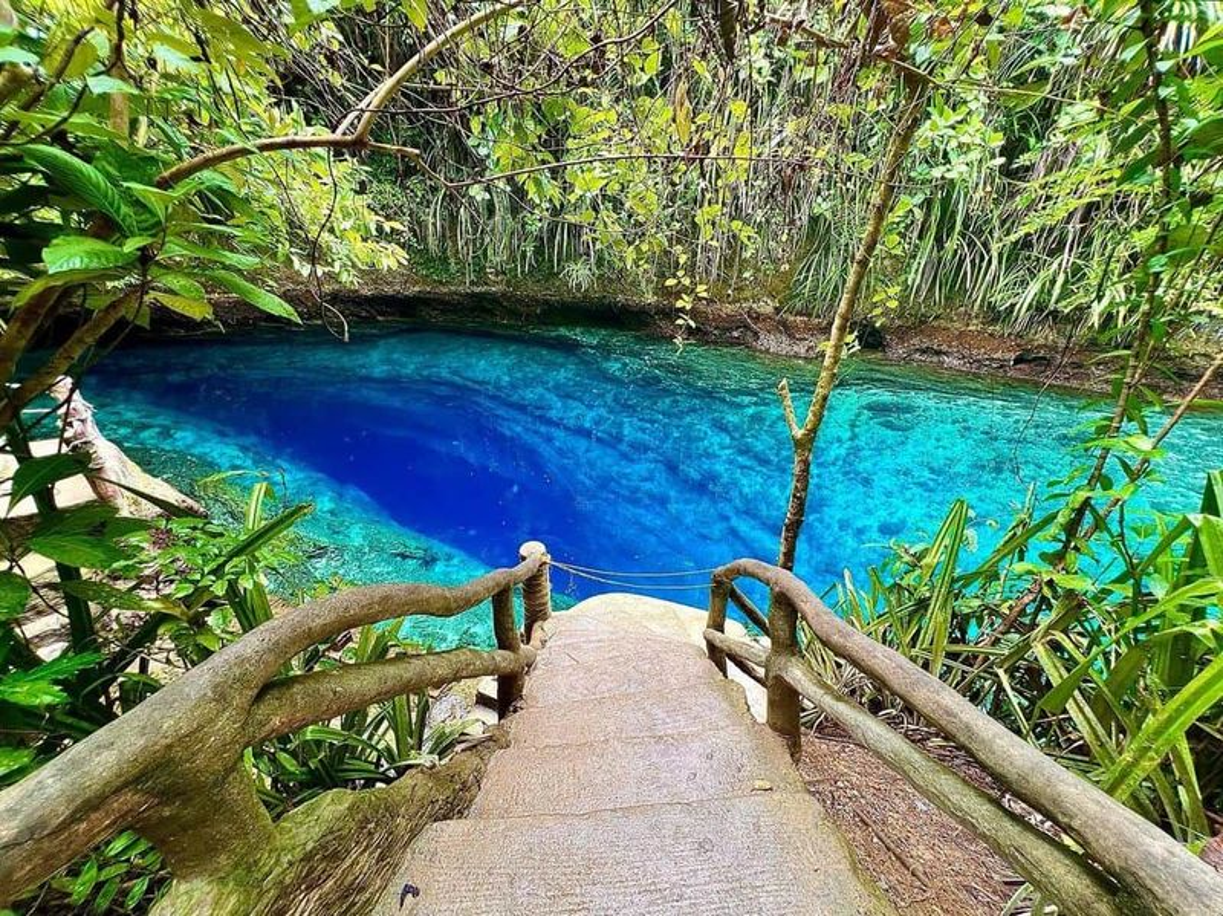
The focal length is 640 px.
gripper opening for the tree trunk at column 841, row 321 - 7 cm
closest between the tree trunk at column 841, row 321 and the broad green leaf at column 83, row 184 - the broad green leaf
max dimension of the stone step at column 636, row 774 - 104 cm
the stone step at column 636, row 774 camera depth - 218 cm
